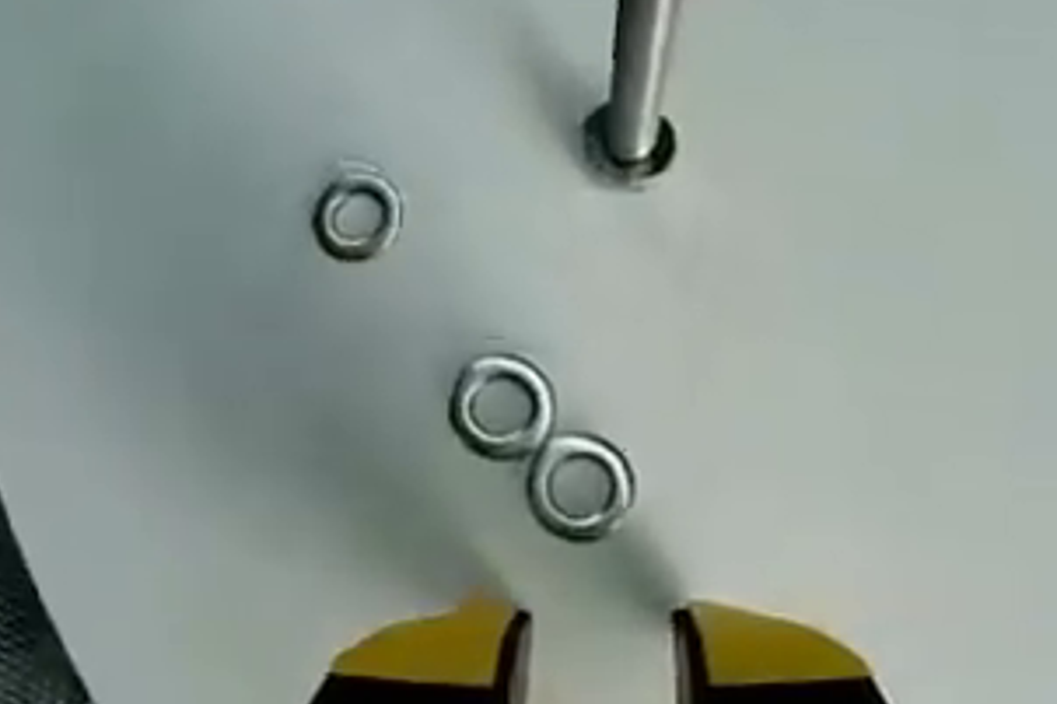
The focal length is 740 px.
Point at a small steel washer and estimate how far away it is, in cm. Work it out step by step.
Pixel: (498, 369)
Opposite edges: (504, 355), (504, 457)
Size in the image = 457 - 355 = 102 px
True size: about 1.8 cm
Depth = focal length * true size / size in the image = 740 * 1.8 / 102 = 13.1 cm
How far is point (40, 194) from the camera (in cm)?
14.7
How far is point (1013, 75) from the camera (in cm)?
15.8
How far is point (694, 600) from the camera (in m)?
0.121
